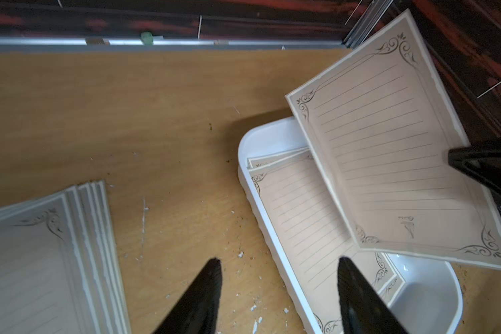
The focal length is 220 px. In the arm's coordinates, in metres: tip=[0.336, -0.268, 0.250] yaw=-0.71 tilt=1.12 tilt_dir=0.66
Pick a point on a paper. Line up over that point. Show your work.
Paper: at (377, 117)
Going straight down, the gripper lands at: (204, 295)
Gap right in the image ≈ 0.132 m
Gap up in the image ≈ 0.142 m
Image right, in the arm's axes = (cos(yaw), sin(yaw)) = (cos(-0.71), sin(-0.71)) = (0.758, -0.652)
Image up, in the arm's axes = (-sin(yaw), cos(yaw)) = (0.652, 0.758)
Move = gap right · image right + gap up · image up = 0.132 · (0.758, -0.652) + 0.142 · (0.652, 0.758) = (0.193, 0.022) m
New position = tip + move = (0.336, -0.268) + (0.193, 0.022) = (0.529, -0.246) m
Distance to move = √(0.193² + 0.022²) = 0.194 m
Lined up to begin with (within 0.02 m)? 0.194 ≥ 0.02, so no
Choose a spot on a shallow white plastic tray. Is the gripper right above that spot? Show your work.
Shallow white plastic tray: at (426, 307)
Going straight down, the gripper lands at: (204, 295)
Gap right in the image ≈ 0.319 m
Gap up in the image ≈ -0.014 m
Image right, in the arm's axes = (cos(yaw), sin(yaw)) = (cos(-0.71), sin(-0.71)) = (0.758, -0.652)
Image up, in the arm's axes = (-sin(yaw), cos(yaw)) = (0.652, 0.758)
Move = gap right · image right + gap up · image up = 0.319 · (0.758, -0.652) + (-0.014) · (0.652, 0.758) = (0.233, -0.219) m
New position = tip + move = (0.336, -0.268) + (0.233, -0.219) = (0.569, -0.487) m
Distance to move = √(0.233² + (-0.219)²) = 0.320 m
Lined up (within 0.02 m)? 0.320 ≥ 0.02, so no
